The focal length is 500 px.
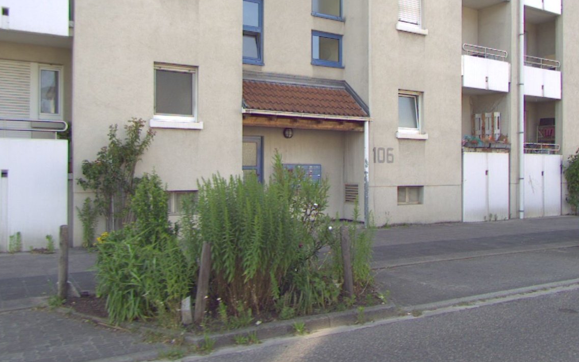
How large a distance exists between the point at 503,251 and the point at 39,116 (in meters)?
9.39

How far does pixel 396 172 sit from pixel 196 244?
30.7ft

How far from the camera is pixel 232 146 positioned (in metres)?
10.8

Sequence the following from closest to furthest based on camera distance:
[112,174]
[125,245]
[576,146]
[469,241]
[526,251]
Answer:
[125,245]
[112,174]
[526,251]
[469,241]
[576,146]

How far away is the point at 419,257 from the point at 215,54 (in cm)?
570

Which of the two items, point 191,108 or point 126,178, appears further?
point 191,108

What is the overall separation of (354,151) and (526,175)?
6845mm

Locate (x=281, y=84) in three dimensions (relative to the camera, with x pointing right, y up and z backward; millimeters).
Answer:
(-201, 2338, -12467)

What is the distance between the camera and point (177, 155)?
400 inches

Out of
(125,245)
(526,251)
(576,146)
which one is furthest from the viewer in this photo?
(576,146)

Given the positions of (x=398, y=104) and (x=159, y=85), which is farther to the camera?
(x=398, y=104)

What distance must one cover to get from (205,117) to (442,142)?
728cm

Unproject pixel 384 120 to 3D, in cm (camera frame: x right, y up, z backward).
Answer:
(247, 153, -1323)

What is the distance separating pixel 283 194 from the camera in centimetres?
532

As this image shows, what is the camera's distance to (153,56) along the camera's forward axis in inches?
386

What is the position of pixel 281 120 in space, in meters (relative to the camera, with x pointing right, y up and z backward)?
(-0.20, 1.35, -11.60)

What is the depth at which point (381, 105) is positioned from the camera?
1310 centimetres

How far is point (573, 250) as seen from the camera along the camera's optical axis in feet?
32.6

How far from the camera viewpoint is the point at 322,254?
8870mm

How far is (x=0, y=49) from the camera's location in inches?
369

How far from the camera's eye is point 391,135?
13335mm

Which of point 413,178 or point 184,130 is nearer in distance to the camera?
point 184,130

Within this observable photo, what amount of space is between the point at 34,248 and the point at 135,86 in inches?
135
